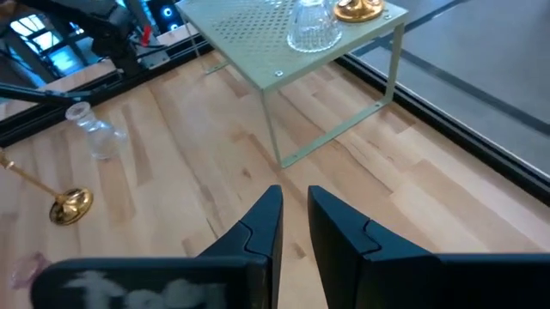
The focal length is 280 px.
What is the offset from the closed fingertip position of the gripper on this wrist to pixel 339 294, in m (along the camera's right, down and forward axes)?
(0.007, 0.020, -0.034)

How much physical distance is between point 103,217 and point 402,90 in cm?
52.0

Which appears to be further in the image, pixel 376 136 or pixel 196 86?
pixel 196 86

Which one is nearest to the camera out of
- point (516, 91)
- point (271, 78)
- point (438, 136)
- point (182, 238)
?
point (271, 78)

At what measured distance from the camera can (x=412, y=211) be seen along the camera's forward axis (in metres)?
0.357

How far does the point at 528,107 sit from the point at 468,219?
1560mm

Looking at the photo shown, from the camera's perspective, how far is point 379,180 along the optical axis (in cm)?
39.2

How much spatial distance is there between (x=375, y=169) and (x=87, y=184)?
47.0cm

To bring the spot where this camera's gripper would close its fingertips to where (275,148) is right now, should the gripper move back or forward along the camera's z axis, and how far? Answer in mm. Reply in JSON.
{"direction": "forward", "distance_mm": 291}

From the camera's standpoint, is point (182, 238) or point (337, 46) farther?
point (182, 238)

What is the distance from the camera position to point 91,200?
44.7 cm

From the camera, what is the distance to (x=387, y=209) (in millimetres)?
365

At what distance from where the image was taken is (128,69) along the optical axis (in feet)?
1.991

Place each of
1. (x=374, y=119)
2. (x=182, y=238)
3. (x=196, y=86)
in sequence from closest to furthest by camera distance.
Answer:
1. (x=182, y=238)
2. (x=374, y=119)
3. (x=196, y=86)

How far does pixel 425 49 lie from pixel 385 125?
1750 mm

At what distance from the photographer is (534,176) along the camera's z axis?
0.347m

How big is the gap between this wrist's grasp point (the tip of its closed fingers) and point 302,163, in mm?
323

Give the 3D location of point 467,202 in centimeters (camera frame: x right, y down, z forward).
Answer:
(24.7, 6.3, 35.4)

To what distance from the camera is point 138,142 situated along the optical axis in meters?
0.518

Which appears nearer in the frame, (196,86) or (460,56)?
(196,86)

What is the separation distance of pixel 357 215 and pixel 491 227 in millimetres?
351

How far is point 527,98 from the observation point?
146.7 centimetres

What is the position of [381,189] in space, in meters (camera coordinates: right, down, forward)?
(0.149, 0.050, 0.383)

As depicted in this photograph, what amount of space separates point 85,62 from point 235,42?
8.464ft

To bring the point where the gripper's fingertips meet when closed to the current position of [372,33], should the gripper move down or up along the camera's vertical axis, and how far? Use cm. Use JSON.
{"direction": "up", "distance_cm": 17.2}

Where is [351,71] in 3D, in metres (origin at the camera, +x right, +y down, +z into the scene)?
(0.150, -0.158, 0.543)

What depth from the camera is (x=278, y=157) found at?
0.410 metres
